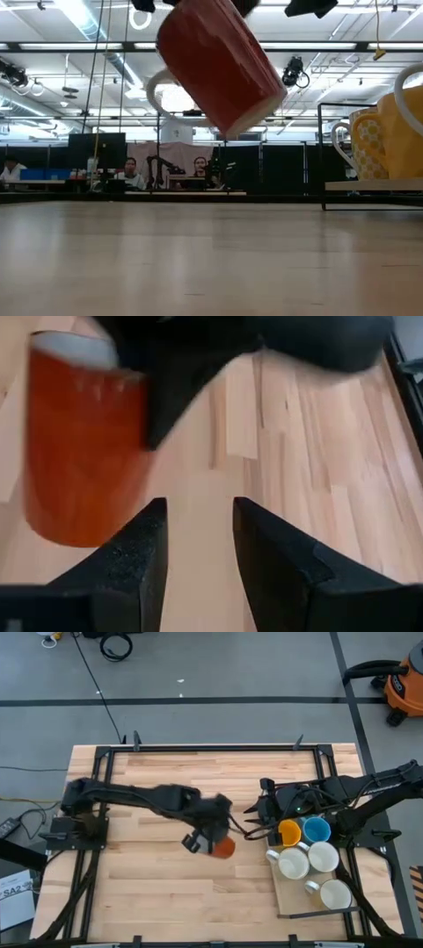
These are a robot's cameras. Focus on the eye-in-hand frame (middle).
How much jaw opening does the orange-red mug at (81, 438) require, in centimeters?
approximately 7.3 centimeters

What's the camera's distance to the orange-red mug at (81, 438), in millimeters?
approximately 192 millimeters

